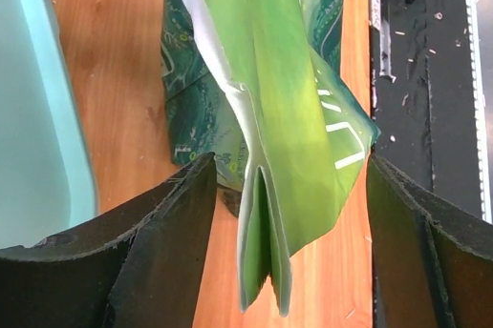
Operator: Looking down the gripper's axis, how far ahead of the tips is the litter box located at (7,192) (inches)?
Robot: 0.4 inches
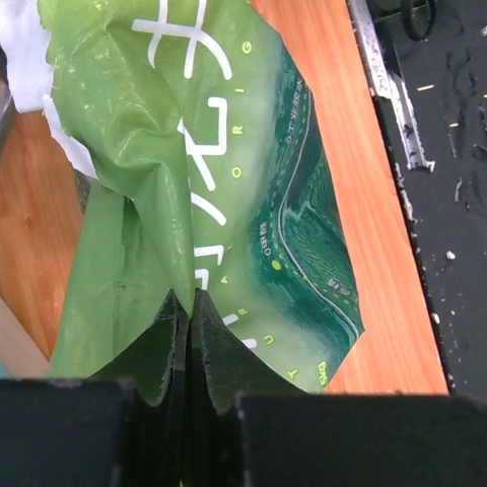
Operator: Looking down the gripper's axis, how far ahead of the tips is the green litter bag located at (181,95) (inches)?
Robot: 1.6 inches
